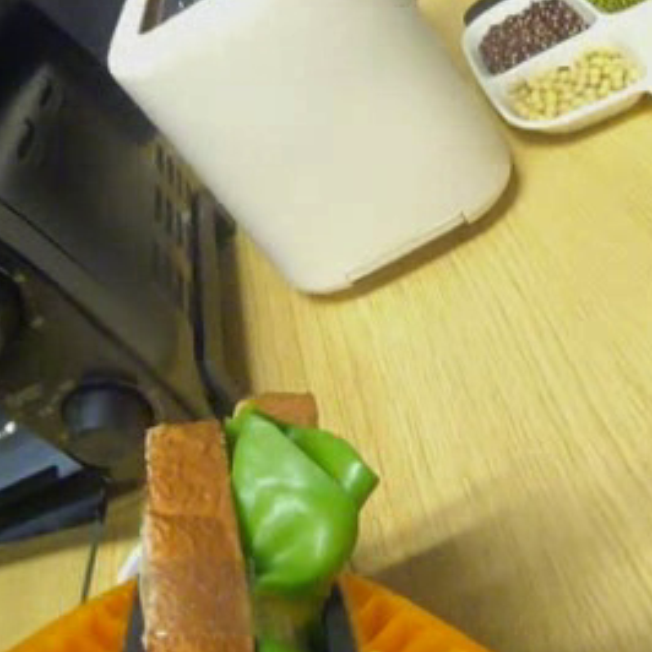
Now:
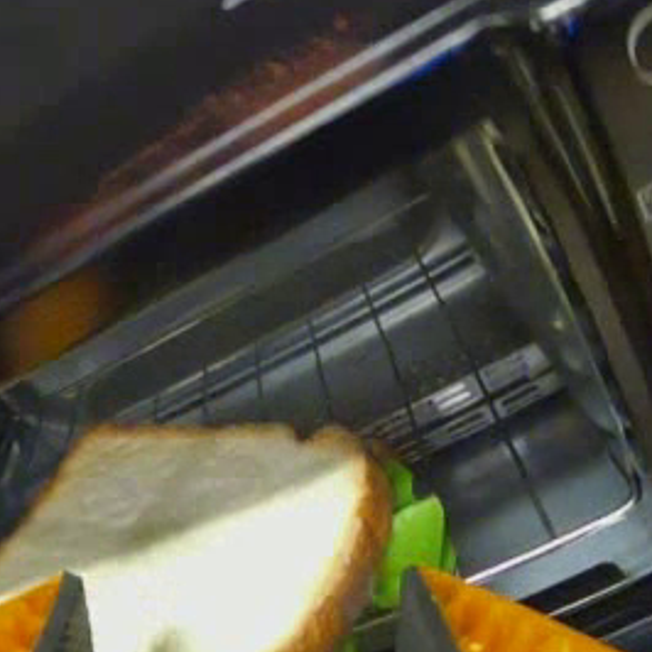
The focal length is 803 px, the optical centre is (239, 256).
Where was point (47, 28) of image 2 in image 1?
out of view
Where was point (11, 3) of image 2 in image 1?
out of view
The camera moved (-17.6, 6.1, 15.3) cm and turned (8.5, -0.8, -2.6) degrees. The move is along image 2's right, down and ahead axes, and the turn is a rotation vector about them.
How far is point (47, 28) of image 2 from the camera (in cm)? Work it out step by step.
Match in image 1: out of view, so can't triangulate
Estimated depth ≈ 55.3 cm
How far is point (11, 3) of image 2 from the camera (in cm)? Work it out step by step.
Match in image 1: out of view, so can't triangulate
Estimated depth ≈ 54.5 cm
